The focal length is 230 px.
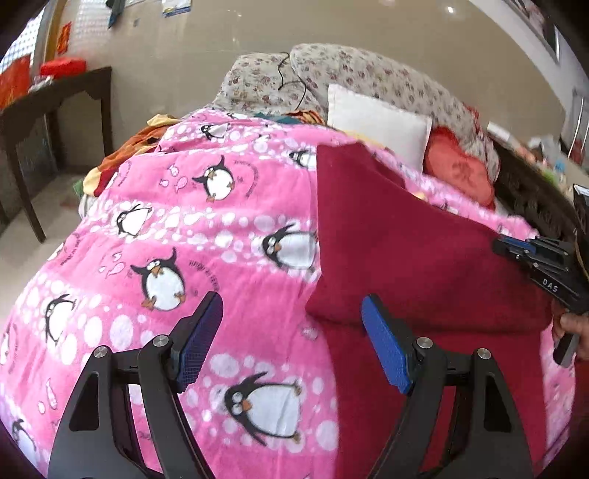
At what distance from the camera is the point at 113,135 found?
3.491 ft

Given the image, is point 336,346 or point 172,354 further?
point 336,346

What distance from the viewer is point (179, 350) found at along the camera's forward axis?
0.218 ft

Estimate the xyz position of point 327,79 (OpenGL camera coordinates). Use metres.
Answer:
(0.129, 0.582, -0.657)

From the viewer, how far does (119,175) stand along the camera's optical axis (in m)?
0.24

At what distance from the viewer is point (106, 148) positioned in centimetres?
110.7

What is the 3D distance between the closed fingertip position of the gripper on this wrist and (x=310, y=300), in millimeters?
47

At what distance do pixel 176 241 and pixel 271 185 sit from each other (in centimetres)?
10.6

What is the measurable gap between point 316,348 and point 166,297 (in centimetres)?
11.5

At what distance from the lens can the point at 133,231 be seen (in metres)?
0.20

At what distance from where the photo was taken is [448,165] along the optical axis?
674 mm

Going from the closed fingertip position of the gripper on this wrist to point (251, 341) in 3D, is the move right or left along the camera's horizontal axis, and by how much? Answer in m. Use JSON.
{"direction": "left", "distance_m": 0.027}

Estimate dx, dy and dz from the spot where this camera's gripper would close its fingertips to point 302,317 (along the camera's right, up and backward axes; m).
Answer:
(0.009, -0.024, -0.040)

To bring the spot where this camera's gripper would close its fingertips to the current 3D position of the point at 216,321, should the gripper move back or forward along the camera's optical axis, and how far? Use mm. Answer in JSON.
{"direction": "back", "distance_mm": 26}

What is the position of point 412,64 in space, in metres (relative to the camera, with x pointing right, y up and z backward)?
(0.591, 0.860, -0.733)

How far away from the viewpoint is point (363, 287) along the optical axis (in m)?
0.17

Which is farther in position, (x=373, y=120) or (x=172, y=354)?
(x=373, y=120)

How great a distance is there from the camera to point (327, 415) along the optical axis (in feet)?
0.40

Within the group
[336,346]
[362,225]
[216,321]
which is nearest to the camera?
[216,321]

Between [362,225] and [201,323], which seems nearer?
[201,323]

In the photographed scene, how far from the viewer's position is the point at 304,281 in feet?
0.63

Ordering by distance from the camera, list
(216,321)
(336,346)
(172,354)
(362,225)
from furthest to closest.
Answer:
1. (362,225)
2. (336,346)
3. (216,321)
4. (172,354)

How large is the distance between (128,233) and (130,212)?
0.107ft

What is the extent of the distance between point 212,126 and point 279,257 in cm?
30.5

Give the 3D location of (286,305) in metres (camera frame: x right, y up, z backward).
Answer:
(-0.004, -0.050, -0.173)

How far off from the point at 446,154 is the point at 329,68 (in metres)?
0.55
